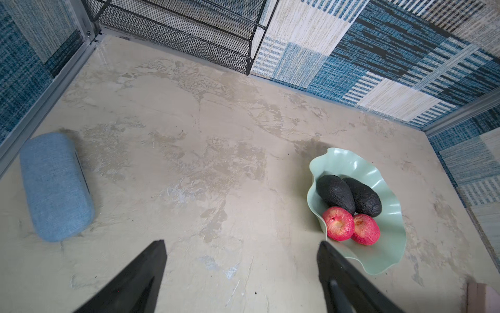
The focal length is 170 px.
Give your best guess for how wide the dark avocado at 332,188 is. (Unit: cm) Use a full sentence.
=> The width across the dark avocado at 332,188 works out to 5.7 centimeters.
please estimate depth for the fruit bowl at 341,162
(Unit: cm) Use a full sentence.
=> The camera's distance to the fruit bowl at 341,162 comes out to 41.4 centimeters.
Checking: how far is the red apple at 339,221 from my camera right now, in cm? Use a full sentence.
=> Measured from the camera, the red apple at 339,221 is 33.4 centimeters away.
